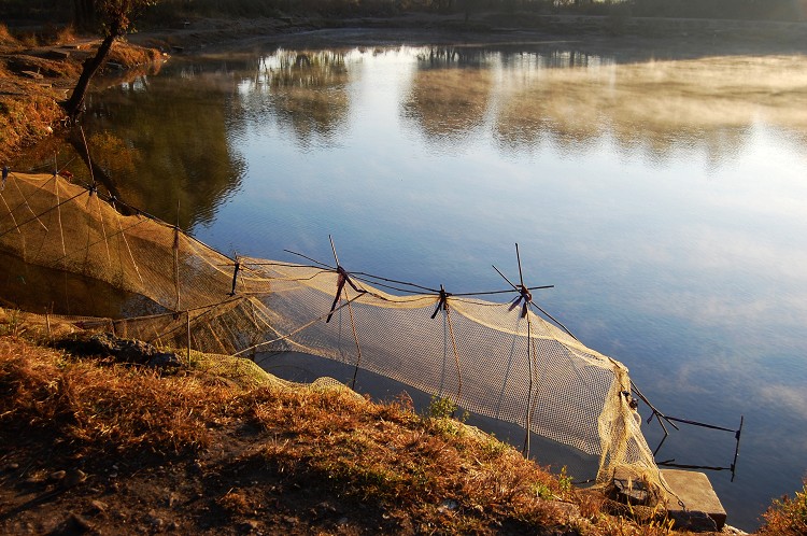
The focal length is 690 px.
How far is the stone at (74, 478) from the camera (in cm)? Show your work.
Edges: (62, 480), (87, 475)
Actual size: about 13.1 cm
Apparent size = sqrt((87 - 62)^2 + (480 - 475)^2) = 25 px
Distance from the camera = focal length * actual size / apparent size = 690 * 13.1 / 25 = 361.6 cm
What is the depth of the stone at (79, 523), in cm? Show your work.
Edges: (69, 515), (90, 532)
Actual size: about 12.9 cm
Apparent size = sqrt((90 - 69)^2 + (532 - 515)^2) = 27 px
Distance from the camera = focal length * actual size / apparent size = 690 * 12.9 / 27 = 329.7 cm
